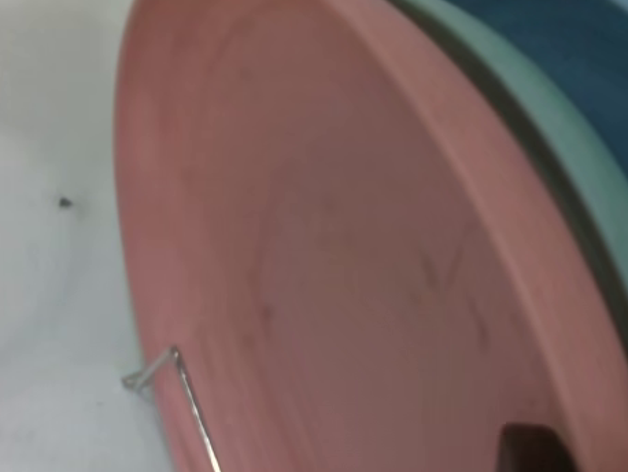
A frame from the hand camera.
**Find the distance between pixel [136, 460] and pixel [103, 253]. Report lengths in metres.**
0.081 metres

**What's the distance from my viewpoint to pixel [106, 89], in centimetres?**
35.2 centimetres

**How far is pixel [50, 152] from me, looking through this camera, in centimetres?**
33.6 centimetres

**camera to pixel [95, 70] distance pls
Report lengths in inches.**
14.0 inches

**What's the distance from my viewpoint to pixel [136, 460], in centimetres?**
30.0 centimetres

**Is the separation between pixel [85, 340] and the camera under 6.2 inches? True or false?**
false

